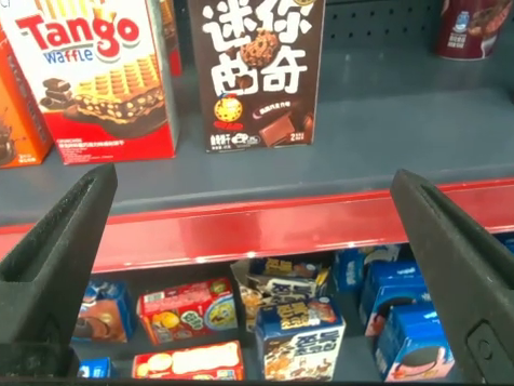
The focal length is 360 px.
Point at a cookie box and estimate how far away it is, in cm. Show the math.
Pixel: (252, 69)
Endpoints: (200, 76), (319, 76)
Apparent size = 319 - 200 = 119 px
Actual size ≈ 8.8 cm
Depth = focal length * actual size / apparent size = 360 * 8.8 / 119 = 26.6 cm
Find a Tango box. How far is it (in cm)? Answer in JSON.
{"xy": [102, 76], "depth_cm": 25.7}
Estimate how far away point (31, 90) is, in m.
0.265
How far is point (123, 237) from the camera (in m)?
0.253
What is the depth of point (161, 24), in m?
0.261
